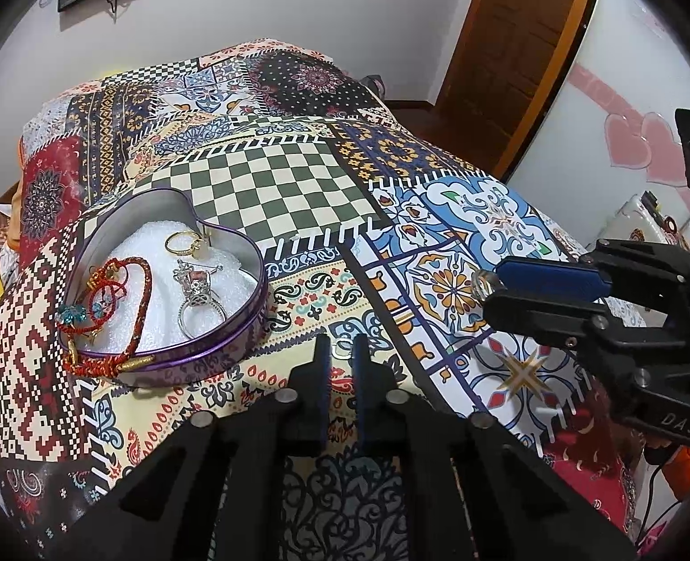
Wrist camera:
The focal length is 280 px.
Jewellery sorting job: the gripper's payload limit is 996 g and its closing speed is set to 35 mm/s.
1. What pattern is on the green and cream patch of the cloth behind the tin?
Checkered
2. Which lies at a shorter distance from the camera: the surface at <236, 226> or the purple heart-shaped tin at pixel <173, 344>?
the purple heart-shaped tin at pixel <173, 344>
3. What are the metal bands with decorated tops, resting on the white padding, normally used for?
They are rings, worn on a finger as jewellery.
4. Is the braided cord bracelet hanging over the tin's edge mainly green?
Red
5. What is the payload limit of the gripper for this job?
The payload limit is 996 g.
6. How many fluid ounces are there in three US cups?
Three US cups hold 24 US fluid ounces.
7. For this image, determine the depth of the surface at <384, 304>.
~14 cm
